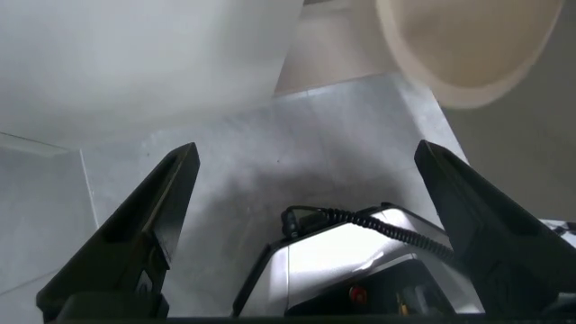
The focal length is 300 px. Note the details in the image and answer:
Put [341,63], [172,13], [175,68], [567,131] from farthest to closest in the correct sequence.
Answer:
[341,63]
[567,131]
[175,68]
[172,13]

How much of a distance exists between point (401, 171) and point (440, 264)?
29.3 cm

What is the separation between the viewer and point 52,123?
1.210 feet

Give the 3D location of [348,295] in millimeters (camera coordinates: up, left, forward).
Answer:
(-242, -116, 538)

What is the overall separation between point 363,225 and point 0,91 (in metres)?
0.512

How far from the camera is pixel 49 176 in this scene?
52.1cm

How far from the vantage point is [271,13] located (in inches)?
11.35

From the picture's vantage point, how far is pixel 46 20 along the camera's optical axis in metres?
0.206

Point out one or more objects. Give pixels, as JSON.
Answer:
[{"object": "bowl", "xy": [459, 45]}]

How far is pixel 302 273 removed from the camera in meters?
0.510

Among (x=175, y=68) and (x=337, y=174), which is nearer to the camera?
(x=175, y=68)

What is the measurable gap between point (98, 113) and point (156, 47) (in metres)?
0.167

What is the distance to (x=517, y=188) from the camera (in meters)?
0.557

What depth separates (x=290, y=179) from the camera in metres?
0.735

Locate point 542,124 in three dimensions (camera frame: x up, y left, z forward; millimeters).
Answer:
(66, -419, 469)

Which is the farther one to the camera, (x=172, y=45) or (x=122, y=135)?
(x=122, y=135)

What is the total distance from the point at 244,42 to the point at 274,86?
18.9 cm

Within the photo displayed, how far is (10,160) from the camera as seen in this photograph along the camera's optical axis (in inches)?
16.95
